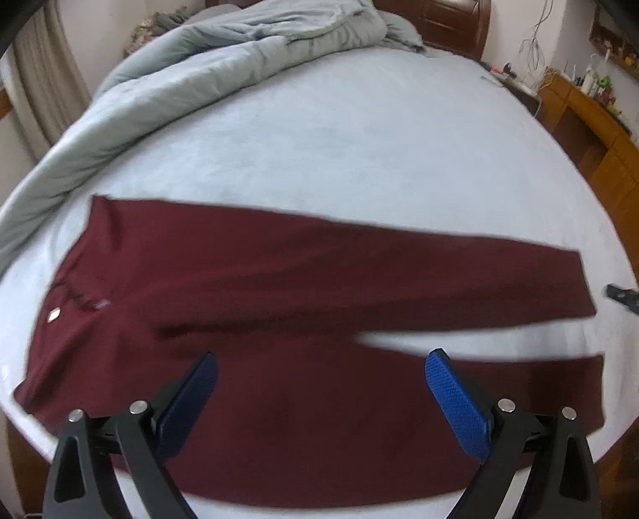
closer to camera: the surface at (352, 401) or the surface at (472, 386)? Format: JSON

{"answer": "surface at (472, 386)"}

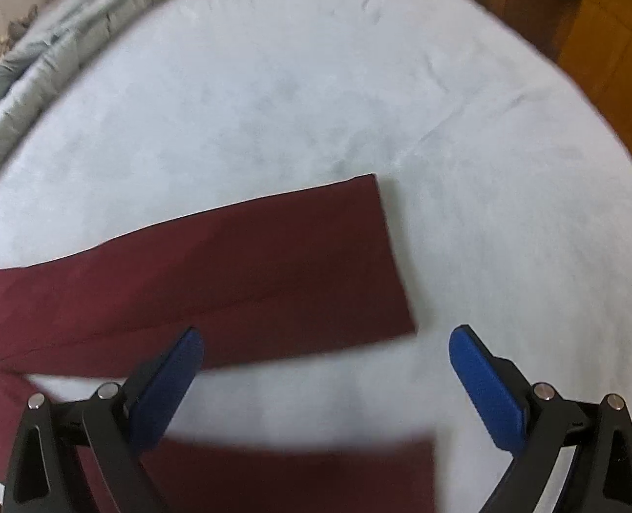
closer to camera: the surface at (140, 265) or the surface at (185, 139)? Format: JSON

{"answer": "surface at (140, 265)"}

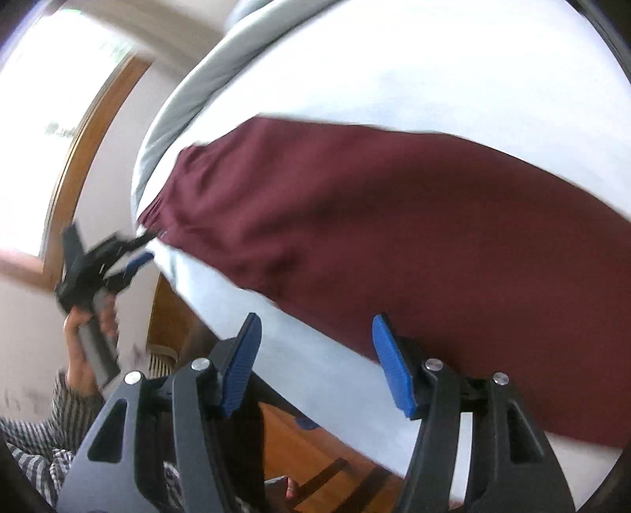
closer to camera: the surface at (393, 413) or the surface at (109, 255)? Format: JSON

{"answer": "surface at (393, 413)"}

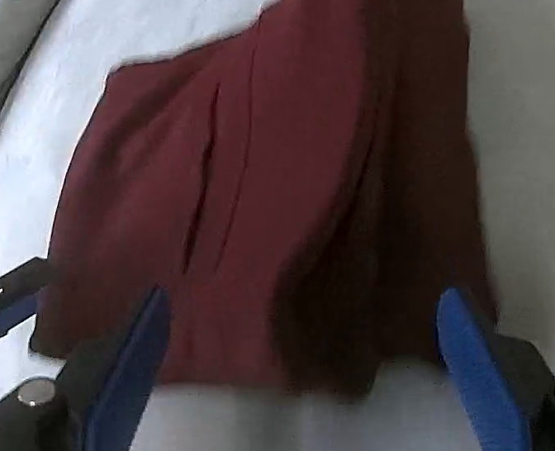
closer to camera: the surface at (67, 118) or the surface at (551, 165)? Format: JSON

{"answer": "surface at (551, 165)"}

